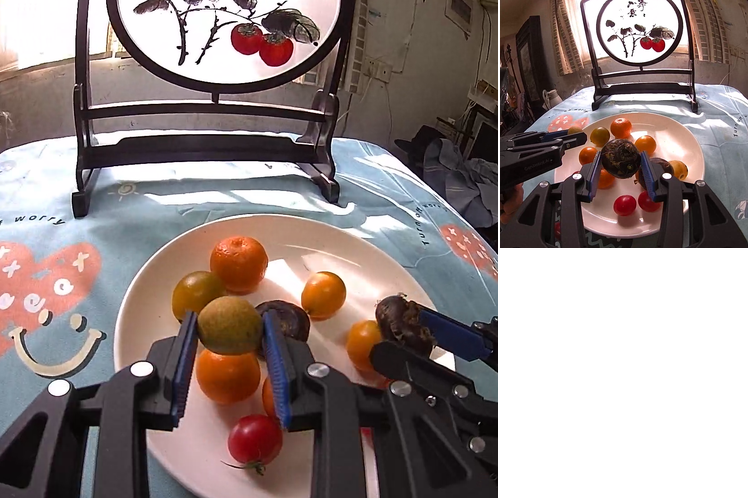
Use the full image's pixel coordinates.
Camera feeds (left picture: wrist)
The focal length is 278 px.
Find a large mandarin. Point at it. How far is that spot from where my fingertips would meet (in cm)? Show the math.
Where the fingertips would meet: at (228, 318), depth ≈ 13.1 cm
Large mandarin: at (239, 264), depth ≈ 20.9 cm
Ahead = object depth − fingertip depth = 20.9 − 13.1 = 7.8 cm
Right of the fingertips ≈ 0.8 cm
Down from the fingertips ≈ -2.1 cm
Straight-line distance = √(ahead² + right² + down²) = √(7.8² + 0.8² + (-2.1)²) = 8.1 cm
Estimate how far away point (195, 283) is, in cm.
18.5
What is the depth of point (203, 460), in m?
0.117
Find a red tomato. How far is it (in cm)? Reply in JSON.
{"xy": [254, 440], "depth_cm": 11.7}
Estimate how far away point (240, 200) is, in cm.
33.1
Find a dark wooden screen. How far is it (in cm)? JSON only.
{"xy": [201, 150], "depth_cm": 36.4}
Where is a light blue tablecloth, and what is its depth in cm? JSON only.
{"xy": [3, 213], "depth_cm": 26.3}
